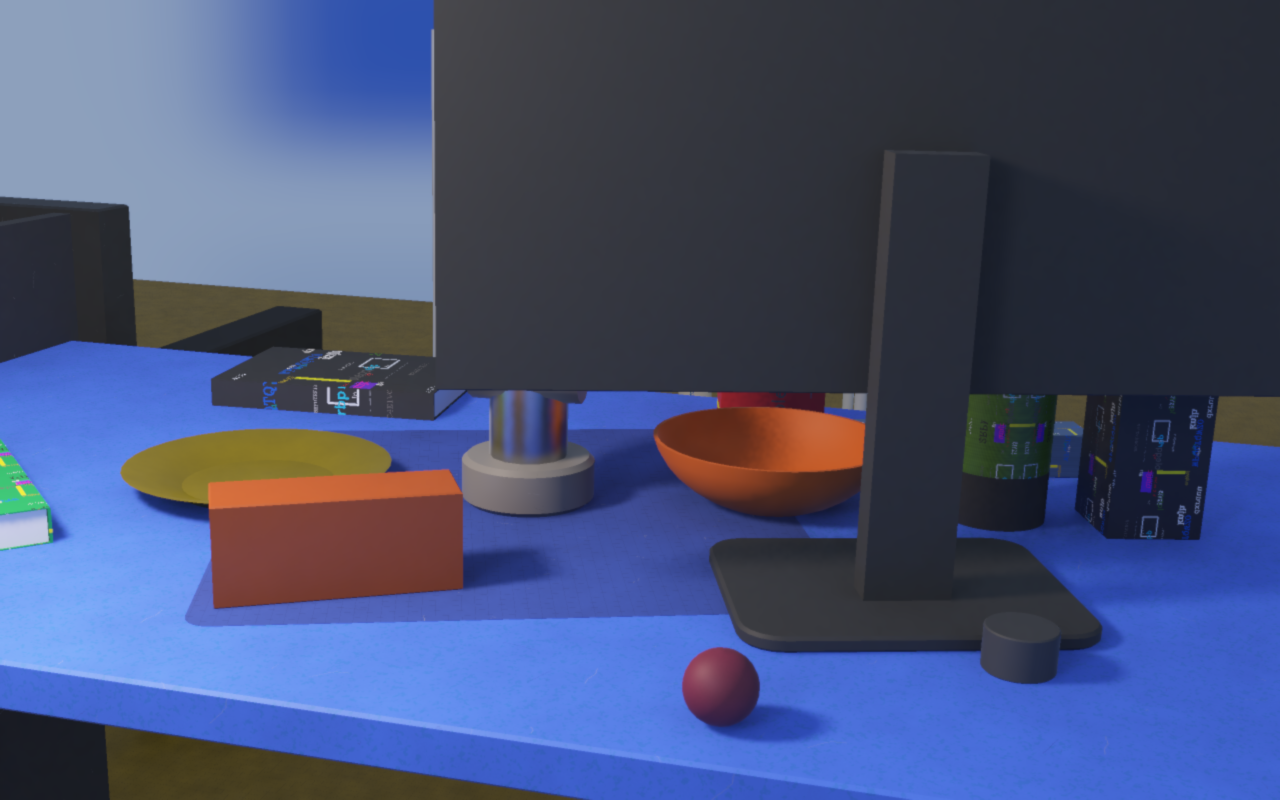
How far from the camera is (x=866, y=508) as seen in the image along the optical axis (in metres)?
0.867

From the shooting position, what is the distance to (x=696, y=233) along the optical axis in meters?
0.836

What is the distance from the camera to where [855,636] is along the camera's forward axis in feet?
2.694

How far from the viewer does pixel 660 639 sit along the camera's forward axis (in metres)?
0.834

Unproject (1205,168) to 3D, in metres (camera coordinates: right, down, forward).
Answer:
(0.337, -0.138, 0.852)

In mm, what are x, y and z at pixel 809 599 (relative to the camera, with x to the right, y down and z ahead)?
(103, 122, 873)

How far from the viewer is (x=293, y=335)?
2485 millimetres

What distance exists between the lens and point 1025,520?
3.409 feet

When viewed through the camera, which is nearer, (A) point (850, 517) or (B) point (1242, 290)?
(B) point (1242, 290)

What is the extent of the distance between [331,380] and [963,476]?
0.591 metres

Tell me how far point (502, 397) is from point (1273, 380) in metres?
0.515

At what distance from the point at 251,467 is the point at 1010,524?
0.580 meters

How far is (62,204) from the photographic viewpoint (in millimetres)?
2559

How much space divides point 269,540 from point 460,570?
0.118 meters

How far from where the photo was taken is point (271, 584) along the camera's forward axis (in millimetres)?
862

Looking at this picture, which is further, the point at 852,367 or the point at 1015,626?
the point at 852,367

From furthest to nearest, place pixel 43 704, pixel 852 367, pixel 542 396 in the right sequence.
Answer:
1. pixel 542 396
2. pixel 852 367
3. pixel 43 704
